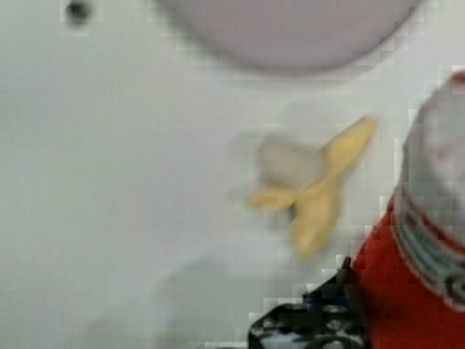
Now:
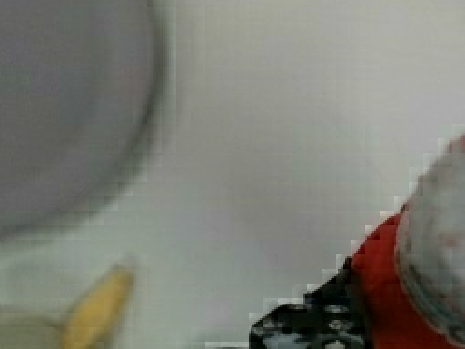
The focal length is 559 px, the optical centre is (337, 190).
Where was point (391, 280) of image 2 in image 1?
moved
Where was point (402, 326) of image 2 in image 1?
moved
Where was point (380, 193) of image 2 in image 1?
[139, 302]
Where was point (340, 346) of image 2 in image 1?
on the gripper
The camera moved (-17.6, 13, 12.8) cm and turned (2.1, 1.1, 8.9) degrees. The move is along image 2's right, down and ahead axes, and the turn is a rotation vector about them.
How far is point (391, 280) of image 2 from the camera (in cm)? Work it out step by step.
Match in image 1: it moved, so can't triangulate
Estimated depth ≈ 14.1 cm
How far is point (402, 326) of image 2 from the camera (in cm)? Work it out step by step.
Match in image 1: it moved, so can't triangulate
Estimated depth ≈ 14.0 cm
